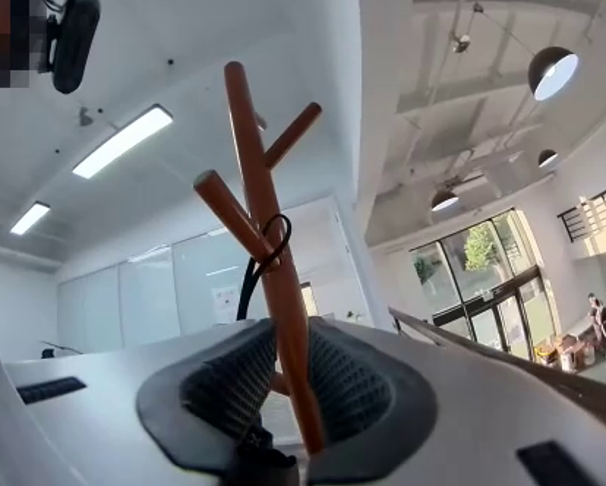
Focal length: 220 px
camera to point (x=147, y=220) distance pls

2.796 metres

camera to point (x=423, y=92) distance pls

2.424 metres

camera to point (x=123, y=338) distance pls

2.486 metres

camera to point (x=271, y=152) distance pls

0.213 metres

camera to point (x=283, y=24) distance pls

1.472 metres

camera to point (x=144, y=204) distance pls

2.859 metres

